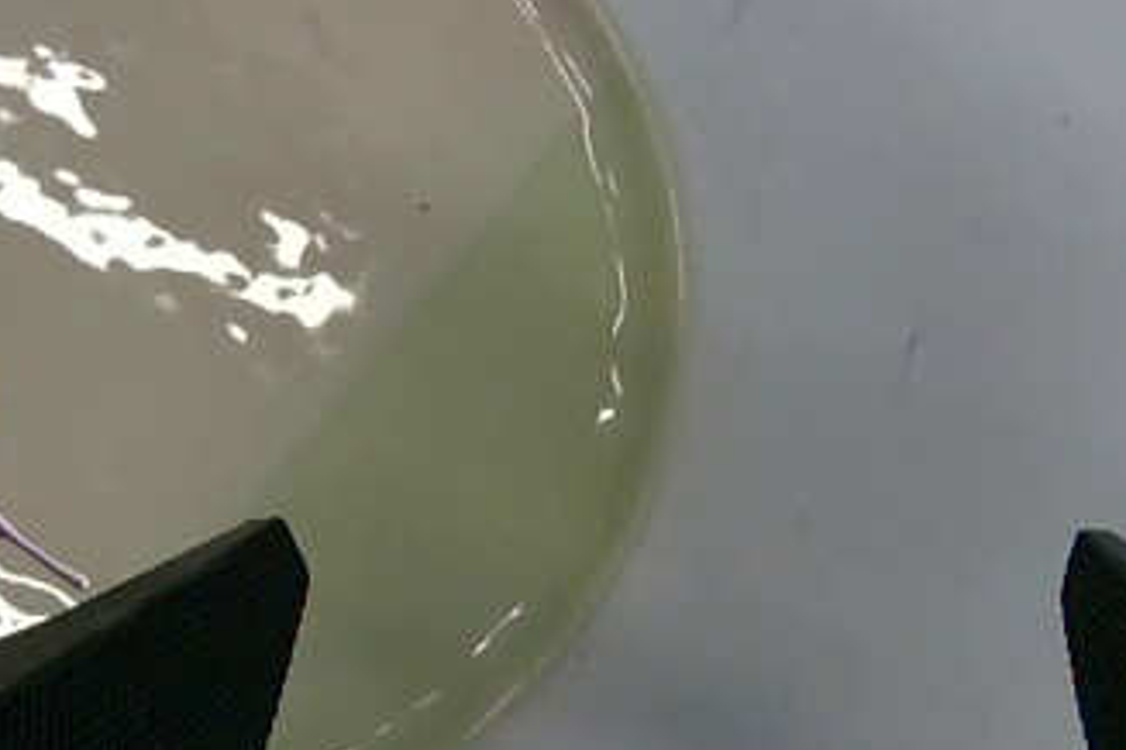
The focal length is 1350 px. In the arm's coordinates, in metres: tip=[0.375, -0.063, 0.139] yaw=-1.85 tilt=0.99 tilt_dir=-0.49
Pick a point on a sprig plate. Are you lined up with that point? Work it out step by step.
Sprig plate: pixel (149, 73)
Where the gripper would land, going straight down: (507, 525)
Error right in the image ≈ -0.070 m
Error up in the image ≈ 0.084 m
Image right, in the arm's axes = (cos(yaw), sin(yaw)) = (cos(-1.85), sin(-1.85)) = (-0.276, -0.961)
Image up, in the arm's axes = (-sin(yaw), cos(yaw)) = (0.961, -0.276)
Move = error right × image right + error up × image up = -0.070 × (-0.276, -0.961) + 0.084 × (0.961, -0.276) = (0.100, 0.044) m
Target = tip + move = (0.375, -0.063) + (0.100, 0.044) = (0.475, -0.019) m
Length of the move = √(0.100² + 0.044²) = 0.109 m
Lined up (within 0.02 m)? 0.109 ≥ 0.02, so no
